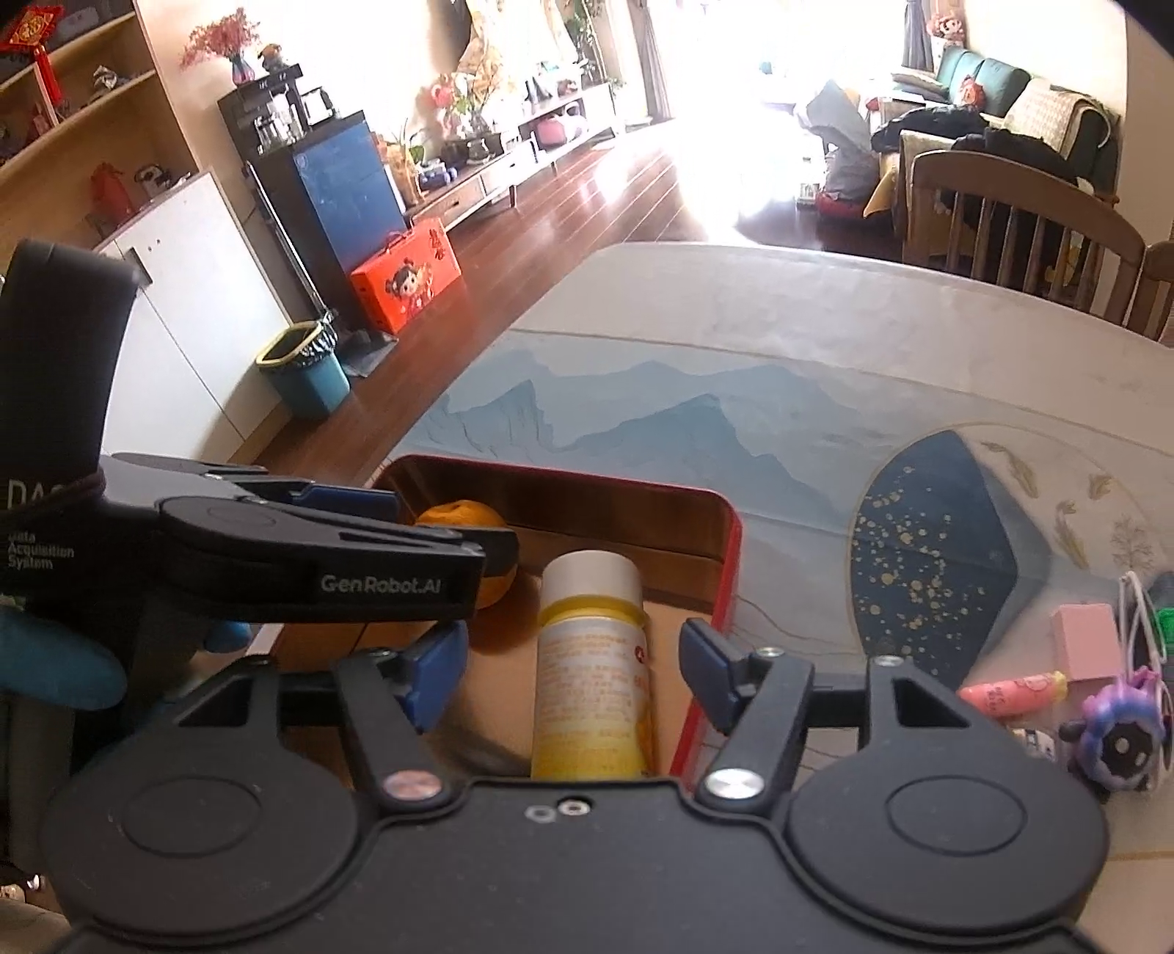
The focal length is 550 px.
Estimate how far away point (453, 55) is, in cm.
233.7
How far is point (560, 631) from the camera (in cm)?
21.1
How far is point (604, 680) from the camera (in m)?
0.19
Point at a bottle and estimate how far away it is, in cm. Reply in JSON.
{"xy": [593, 661], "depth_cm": 19.8}
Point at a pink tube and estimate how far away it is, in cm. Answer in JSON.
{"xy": [1017, 690], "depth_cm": 17.4}
